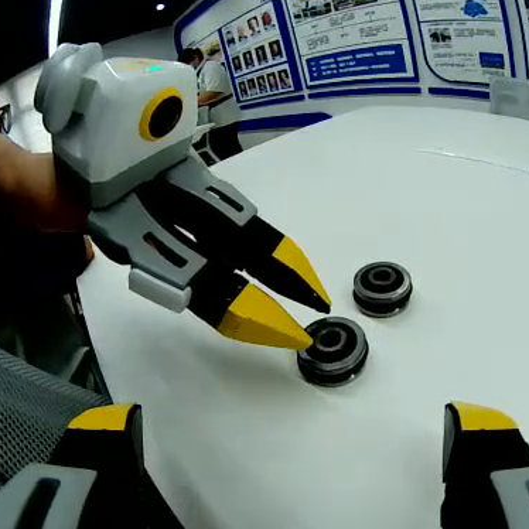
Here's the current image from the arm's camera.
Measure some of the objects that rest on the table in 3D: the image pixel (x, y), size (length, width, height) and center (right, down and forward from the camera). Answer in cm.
1. black round bearing: [381, 289]; [4.0, 3.8, 2.1]; [8.5, 1.8, 20.3] cm

